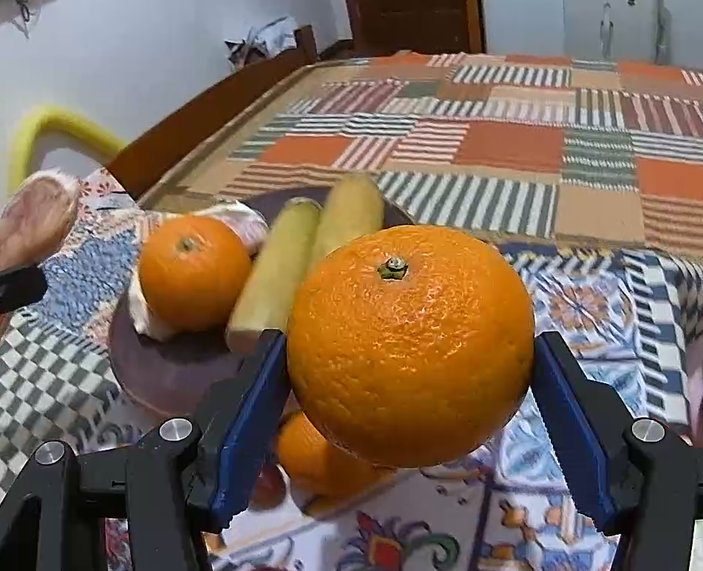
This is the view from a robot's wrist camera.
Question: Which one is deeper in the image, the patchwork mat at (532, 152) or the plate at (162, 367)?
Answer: the patchwork mat

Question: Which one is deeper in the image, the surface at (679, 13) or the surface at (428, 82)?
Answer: the surface at (679, 13)

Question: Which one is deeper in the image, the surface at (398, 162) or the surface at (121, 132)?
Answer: the surface at (121, 132)

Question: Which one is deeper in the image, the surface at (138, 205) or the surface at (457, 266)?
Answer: the surface at (138, 205)

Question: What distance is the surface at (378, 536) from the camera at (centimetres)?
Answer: ~16.1 cm

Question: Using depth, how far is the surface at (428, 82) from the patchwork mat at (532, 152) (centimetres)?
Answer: ~43.1 cm

